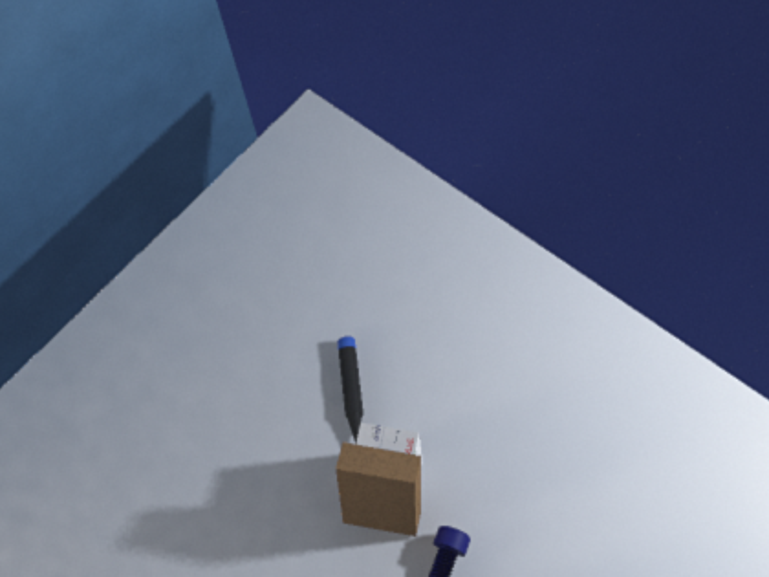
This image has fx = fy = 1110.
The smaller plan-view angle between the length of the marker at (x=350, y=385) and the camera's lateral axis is 83°.
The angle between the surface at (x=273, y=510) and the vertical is 90°.
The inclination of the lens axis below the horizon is 64°.
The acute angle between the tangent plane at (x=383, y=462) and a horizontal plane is 11°.
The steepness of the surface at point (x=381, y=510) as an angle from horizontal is 79°.
